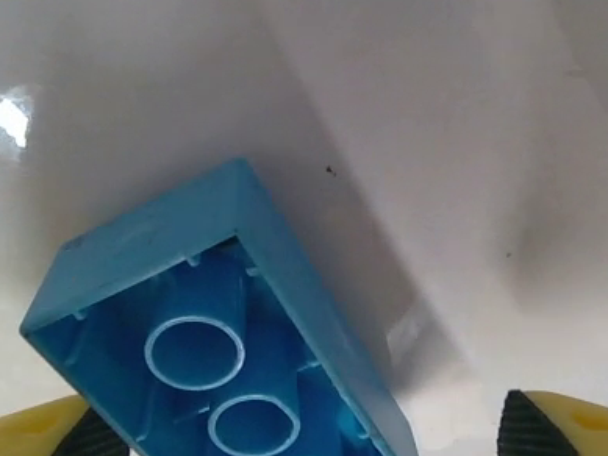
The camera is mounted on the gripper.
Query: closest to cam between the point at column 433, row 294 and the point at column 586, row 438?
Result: the point at column 586, row 438
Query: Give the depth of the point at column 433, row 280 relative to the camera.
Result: 0.105 m
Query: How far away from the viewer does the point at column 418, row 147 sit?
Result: 0.092 m
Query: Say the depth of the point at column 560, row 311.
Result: 0.111 m
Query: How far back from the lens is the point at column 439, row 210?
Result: 0.098 m
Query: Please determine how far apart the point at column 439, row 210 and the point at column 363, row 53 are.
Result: 0.029 m
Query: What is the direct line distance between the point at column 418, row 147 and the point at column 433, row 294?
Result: 0.028 m
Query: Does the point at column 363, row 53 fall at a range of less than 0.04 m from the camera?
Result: no
